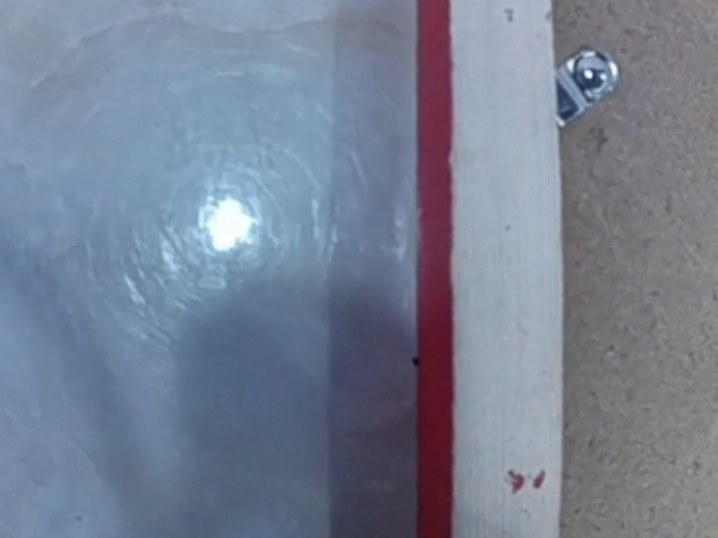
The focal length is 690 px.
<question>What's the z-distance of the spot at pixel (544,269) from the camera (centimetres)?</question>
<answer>It's 8.9 cm away.</answer>
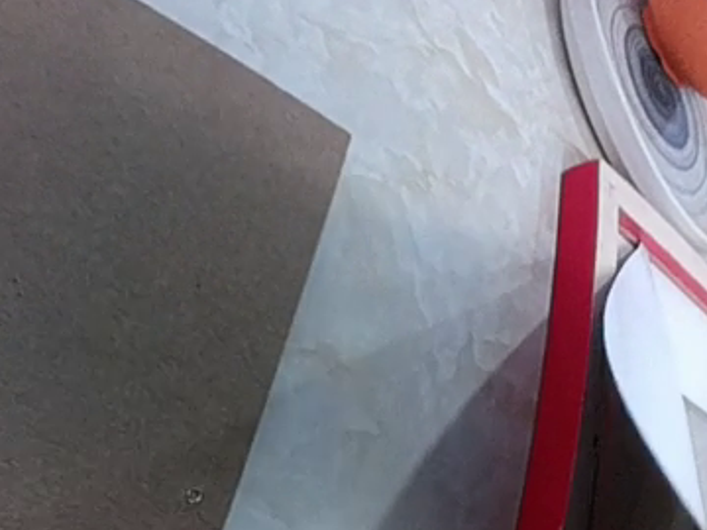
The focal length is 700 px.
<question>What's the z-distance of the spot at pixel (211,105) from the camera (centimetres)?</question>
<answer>It's 18.4 cm away.</answer>
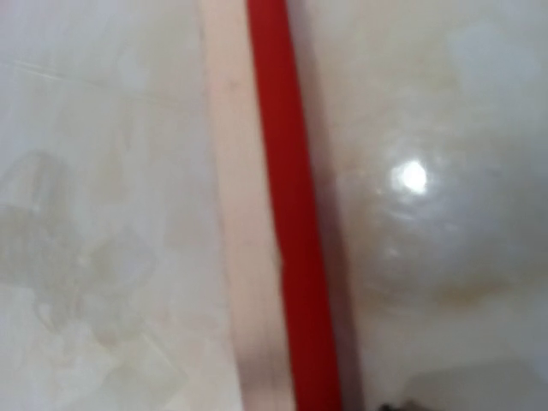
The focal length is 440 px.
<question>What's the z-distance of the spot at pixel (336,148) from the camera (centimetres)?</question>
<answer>It's 10.6 cm away.</answer>
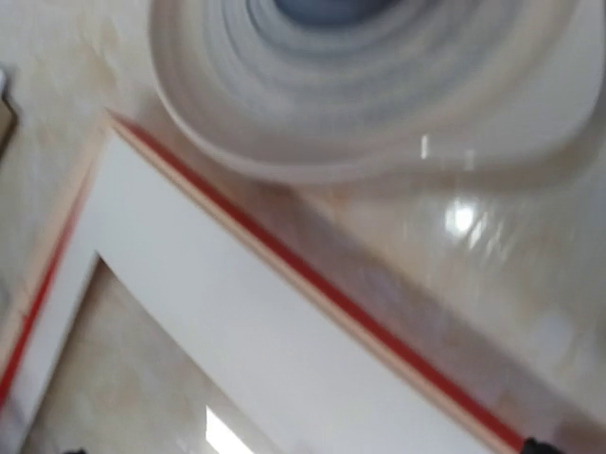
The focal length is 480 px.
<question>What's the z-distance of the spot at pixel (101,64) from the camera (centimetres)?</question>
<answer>It's 25.3 cm away.</answer>
